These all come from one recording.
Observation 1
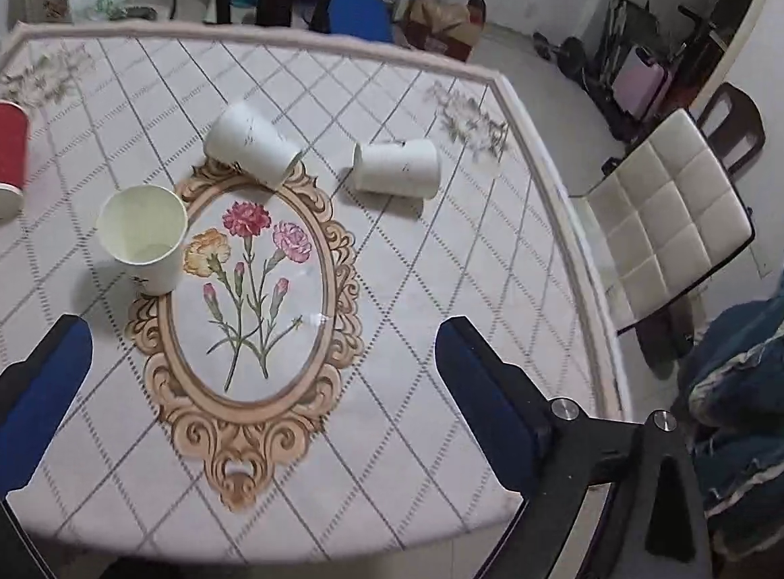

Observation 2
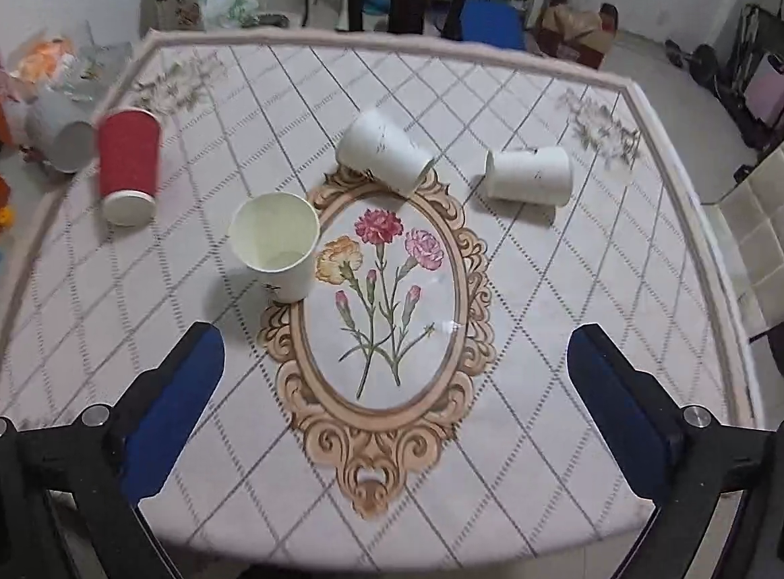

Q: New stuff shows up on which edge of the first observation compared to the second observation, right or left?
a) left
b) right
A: b) right
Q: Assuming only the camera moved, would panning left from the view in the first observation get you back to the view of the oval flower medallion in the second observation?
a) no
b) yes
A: b) yes
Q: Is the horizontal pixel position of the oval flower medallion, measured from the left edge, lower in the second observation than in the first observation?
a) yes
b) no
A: b) no
